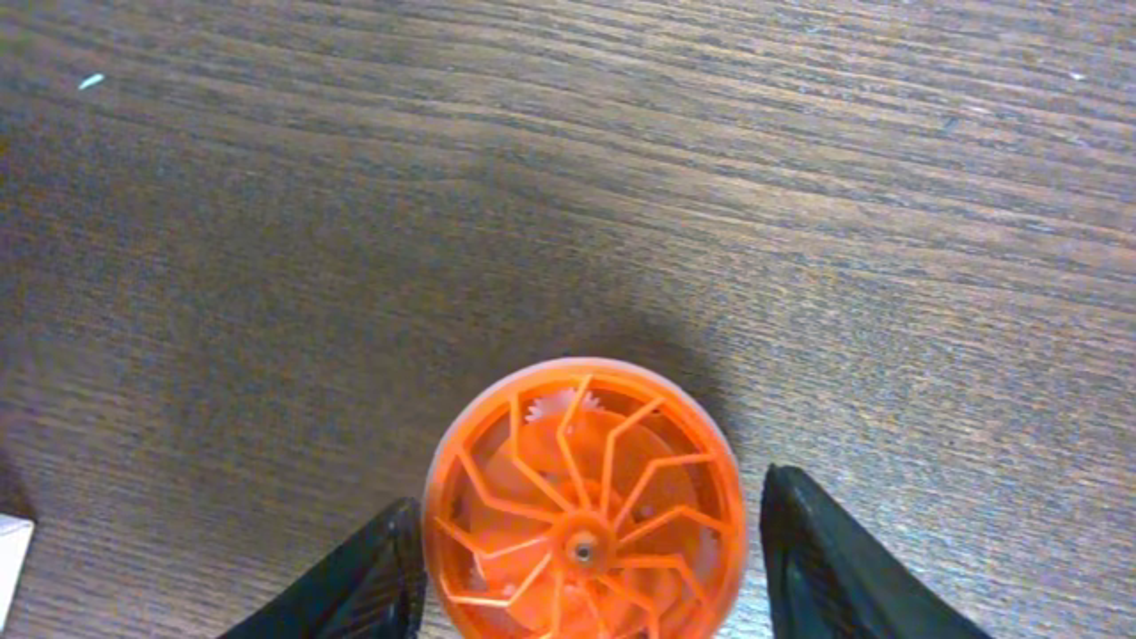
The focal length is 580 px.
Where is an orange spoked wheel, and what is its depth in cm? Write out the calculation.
Location: (586, 508)
Opposite edges: (425, 498), (741, 498)
Apparent span = 741 - 425 = 316 px
True span ~ 4.9 cm
Depth = focal length * true span / apparent span = 580 * 4.9 / 316 = 9.0 cm
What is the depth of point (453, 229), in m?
0.12
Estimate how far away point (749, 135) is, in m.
0.12
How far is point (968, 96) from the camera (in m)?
0.12
